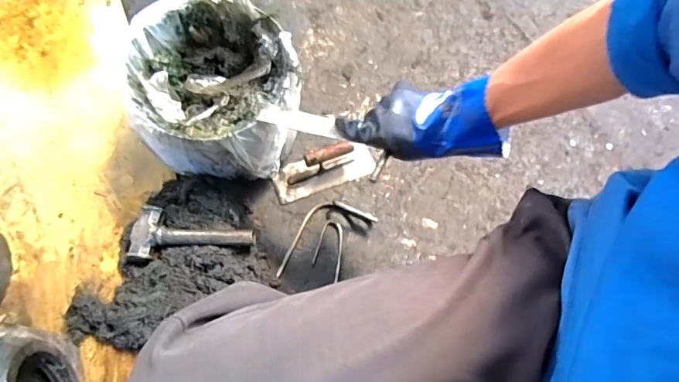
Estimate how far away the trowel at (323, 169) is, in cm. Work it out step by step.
Endpoints: (273, 186), (371, 153)
True span ≈ 19.4 cm
Apparent span = √((371 - 273)² + (186 - 153)²) = 103 px
Focal length ≈ 460 px
Distance = focal length · true span / apparent span = 460 · 19.4 / 103 = 86.6 cm
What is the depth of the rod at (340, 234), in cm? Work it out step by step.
Endpoints: (330, 201), (279, 277)
True span ≈ 16.3 cm
Apparent span = √((330 - 279)² + (277 - 201)²) = 92 px
Distance = focal length · true span / apparent span = 460 · 16.3 / 92 = 81.5 cm
